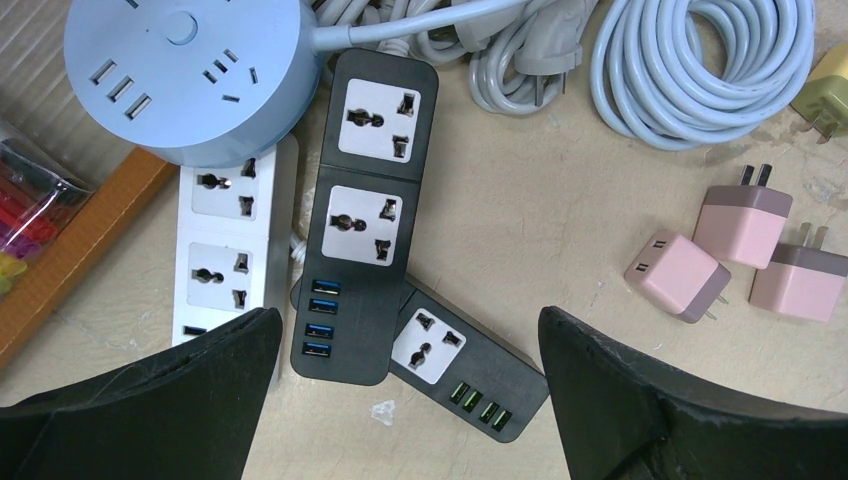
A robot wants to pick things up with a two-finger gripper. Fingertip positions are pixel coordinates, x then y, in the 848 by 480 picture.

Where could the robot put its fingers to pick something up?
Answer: [[677, 191], [740, 289]]

